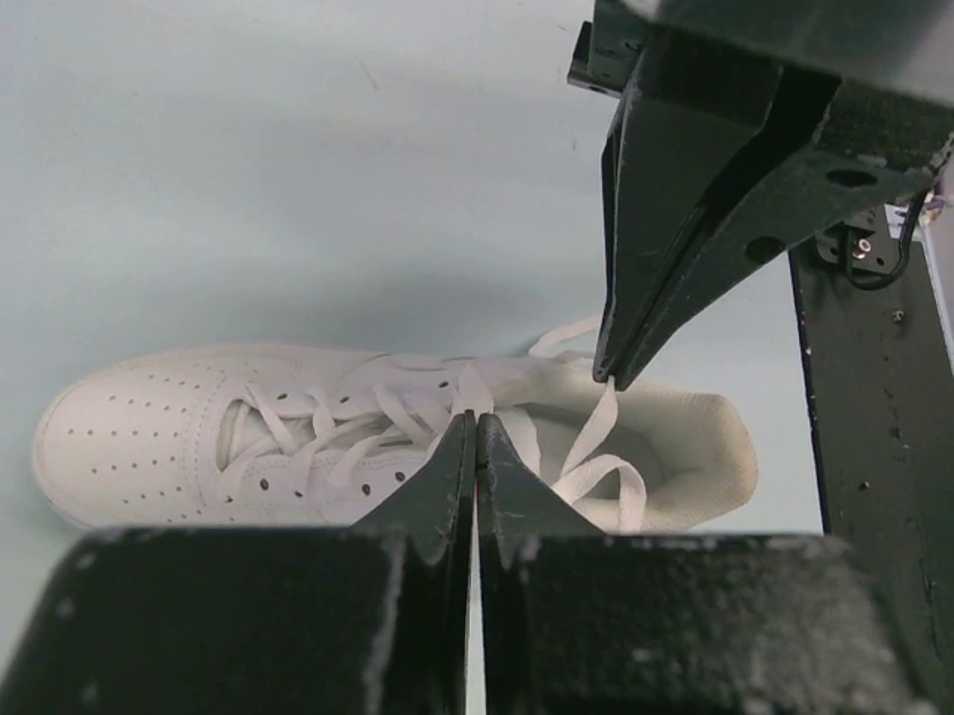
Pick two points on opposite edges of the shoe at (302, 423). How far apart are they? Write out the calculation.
True span ≈ 26.6 cm
Opposite edges: (42, 422), (743, 426)
Span in pixels = √((743 − 42)² + (426 − 422)²) = 701 px
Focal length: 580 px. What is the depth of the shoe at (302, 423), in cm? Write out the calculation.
Depth = focal length × true span ÷ span in pixels = 580 × 26.6 ÷ 701 = 22.0 cm
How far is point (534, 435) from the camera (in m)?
0.247
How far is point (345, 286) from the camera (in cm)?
32.1
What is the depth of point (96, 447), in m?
0.217
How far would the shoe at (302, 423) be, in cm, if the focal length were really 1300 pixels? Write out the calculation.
Depth = focal length × true span ÷ span in pixels = 1300 × 26.6 ÷ 701 = 49.3 cm
